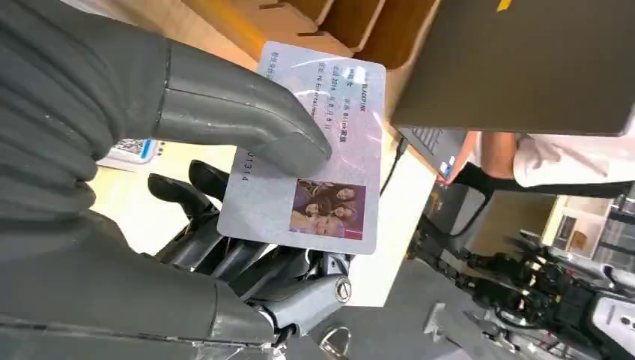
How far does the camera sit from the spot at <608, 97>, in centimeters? 25.7
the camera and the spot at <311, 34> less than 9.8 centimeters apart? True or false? false
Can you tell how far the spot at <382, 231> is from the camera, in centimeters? 51.9
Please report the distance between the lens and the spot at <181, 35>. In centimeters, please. 24.3
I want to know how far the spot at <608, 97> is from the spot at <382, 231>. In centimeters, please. 32.7
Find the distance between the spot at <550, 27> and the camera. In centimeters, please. 31.3
